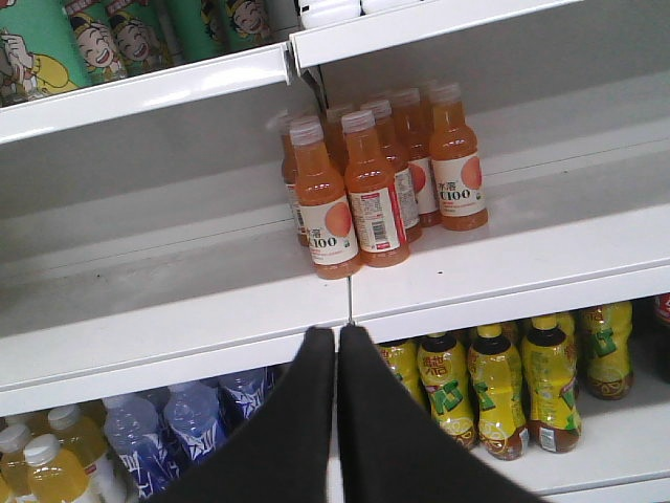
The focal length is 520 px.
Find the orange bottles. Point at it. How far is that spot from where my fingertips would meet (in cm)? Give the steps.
Where the fingertips would meet: pixel (334, 365), depth ≈ 12.0 cm
Orange bottles: pixel (361, 189), depth ≈ 63.6 cm
Forward = object depth - fingertip depth = 63.6 - 12.0 = 51.6 cm
Right of the fingertips ≈ 3.4 cm
Down from the fingertips ≈ -8.8 cm
Distance = √(forward² + right² + down²) = √(51.6² + 3.4² + (-8.8)²) = 52.5 cm
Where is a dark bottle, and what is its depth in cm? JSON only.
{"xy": [662, 346], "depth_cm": 76.6}
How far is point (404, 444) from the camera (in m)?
0.07
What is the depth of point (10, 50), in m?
0.50
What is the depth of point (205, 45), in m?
0.73
